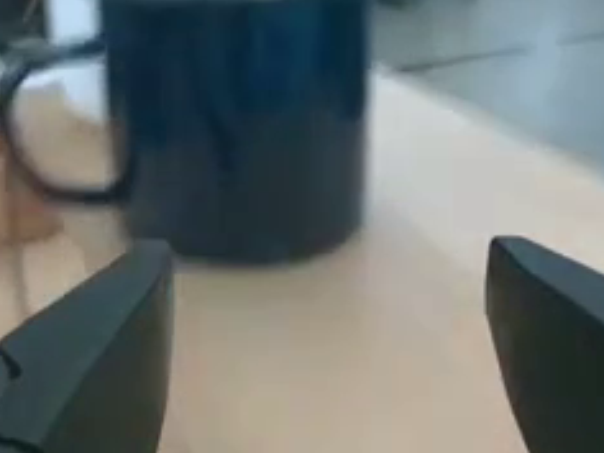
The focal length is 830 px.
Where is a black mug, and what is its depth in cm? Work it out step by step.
Position in the image: (246, 98)
Endpoints: (5, 74), (366, 111)
Apparent size = √((366 - 5)² + (111 - 74)²) = 363 px
Actual size ≈ 11.4 cm
Depth = focal length × actual size / apparent size = 830 × 11.4 / 363 = 26.1 cm
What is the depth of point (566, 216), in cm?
29.3
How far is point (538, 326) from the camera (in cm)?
9.1
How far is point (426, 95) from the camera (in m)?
0.42
